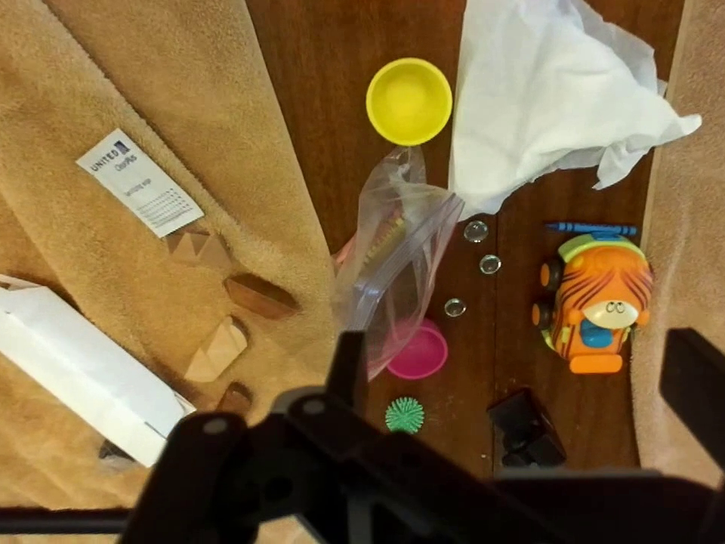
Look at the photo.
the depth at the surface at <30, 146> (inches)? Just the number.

16.3

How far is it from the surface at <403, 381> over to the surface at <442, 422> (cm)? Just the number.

7.6

